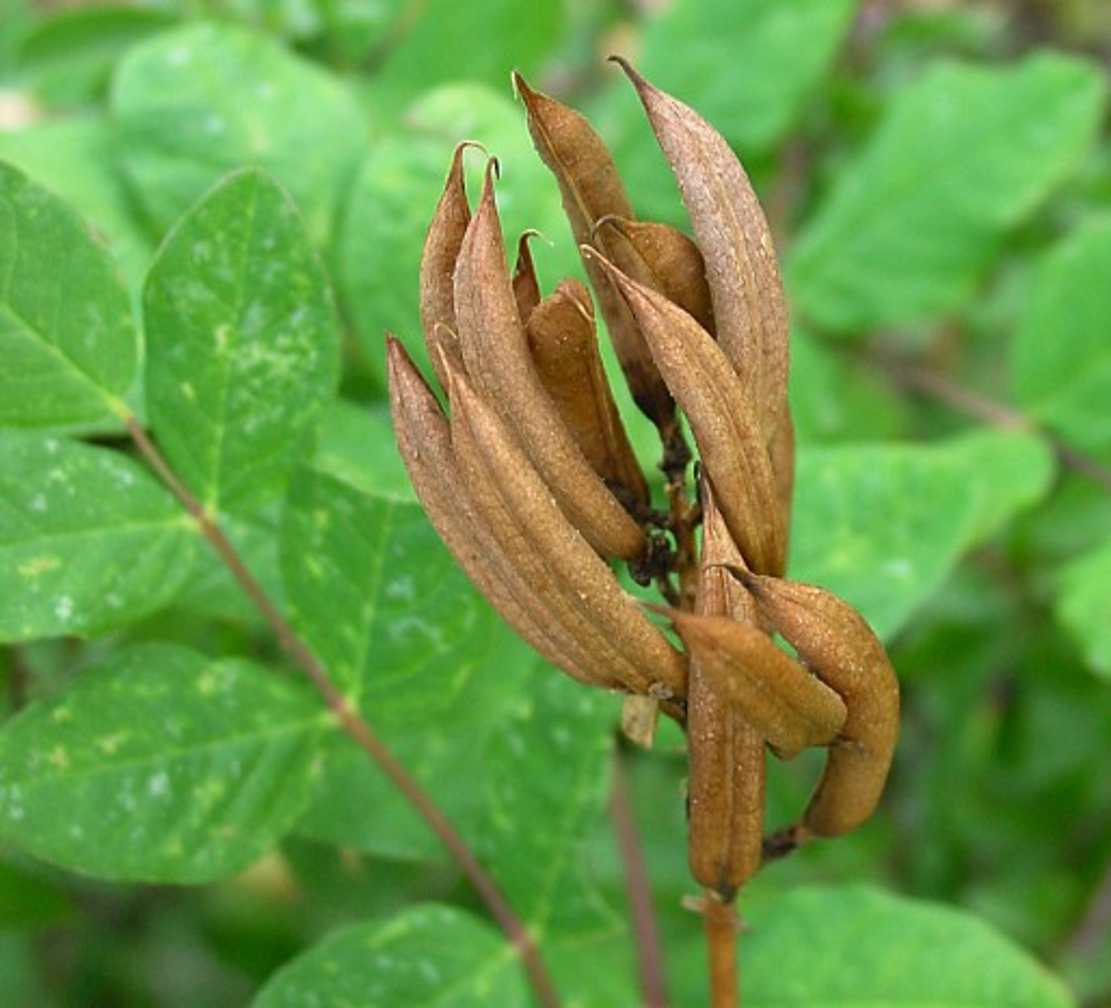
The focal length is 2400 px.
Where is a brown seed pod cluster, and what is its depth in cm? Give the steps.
Pixel: (595, 496)
Opposite edges: (517, 81), (790, 846)
Apparent size = √((790 − 517)² + (846 − 81)²) = 812 px
Physical size ≈ 6.6 cm
Depth = focal length × physical size / apparent size = 2400 × 6.6 / 812 = 19.5 cm
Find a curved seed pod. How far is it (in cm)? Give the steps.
Pixel: (723, 740)
Opposite edges: (710, 494), (727, 896)
Apparent size = √((727 − 710)² + (896 − 494)²) = 402 px
Physical size ≈ 3.3 cm
Depth = focal length × physical size / apparent size = 2400 × 3.3 / 402 = 19.7 cm
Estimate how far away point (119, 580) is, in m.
0.235
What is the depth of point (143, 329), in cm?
23.9
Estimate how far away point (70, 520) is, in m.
0.233
